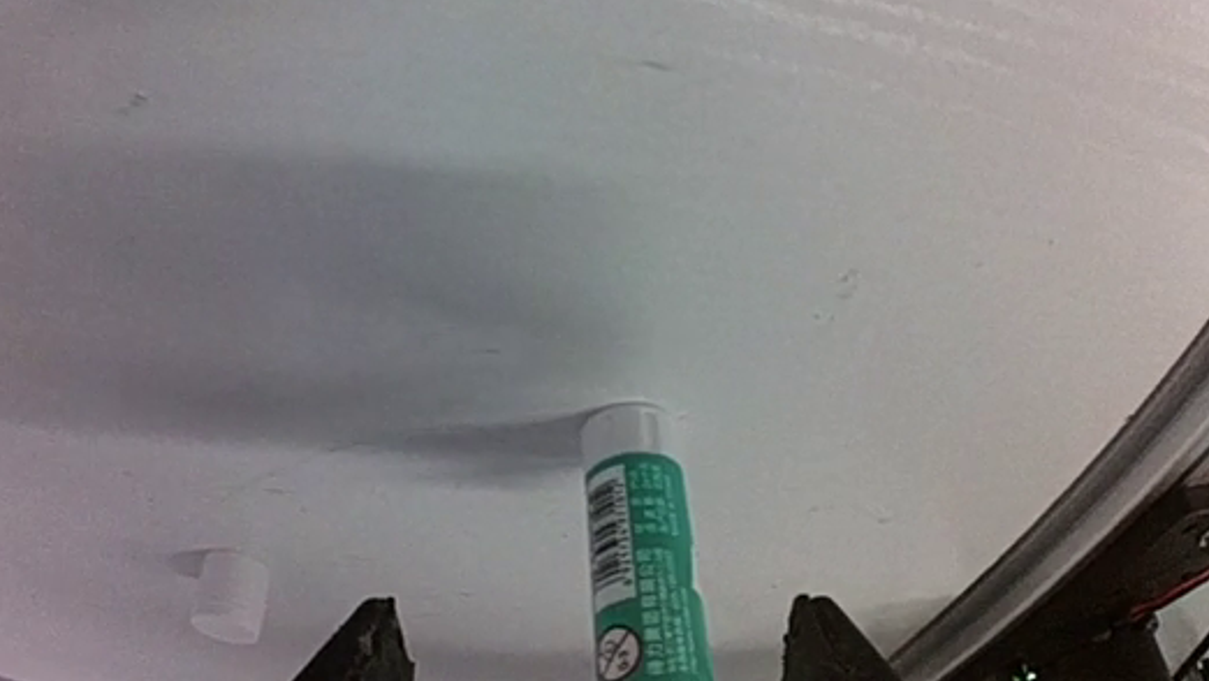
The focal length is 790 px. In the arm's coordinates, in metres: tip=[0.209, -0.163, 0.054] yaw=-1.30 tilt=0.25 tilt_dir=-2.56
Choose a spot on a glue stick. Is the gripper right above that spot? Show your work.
Glue stick: pixel (654, 668)
Spot straight below the gripper: (577, 329)
Error right in the picture ≈ 0.008 m
Error up in the picture ≈ -0.023 m
Picture right, in the arm's axes = (cos(yaw), sin(yaw)) = (cos(-1.30), sin(-1.30)) = (0.267, -0.964)
Picture up, in the arm's axes = (-sin(yaw), cos(yaw)) = (0.964, 0.267)
Move = error right · picture right + error up · picture up = 0.008 · (0.267, -0.964) + (-0.023) · (0.964, 0.267) = (-0.020, -0.014) m
New position = tip + move = (0.209, -0.163) + (-0.020, -0.014) = (0.189, -0.177) m
Distance to move = √((-0.020)² + (-0.014)²) = 0.024 m
Lined up (within 0.02 m)? 0.024 ≥ 0.02, so no
